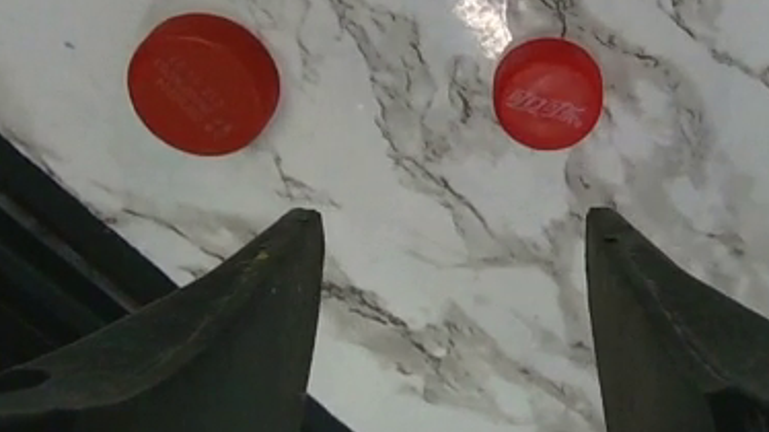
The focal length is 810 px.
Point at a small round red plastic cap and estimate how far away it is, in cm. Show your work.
Position in the image: (202, 79)
Endpoints: (152, 32), (256, 137)
Span in pixels = √((256 − 152)² + (137 − 32)²) = 148 px
Physical span ≈ 3.9 cm
Depth = focal length × physical span ÷ span in pixels = 810 × 3.9 ÷ 148 = 21.3 cm
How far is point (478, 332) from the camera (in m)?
0.272
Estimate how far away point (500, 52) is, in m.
0.223
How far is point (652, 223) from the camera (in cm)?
24.7
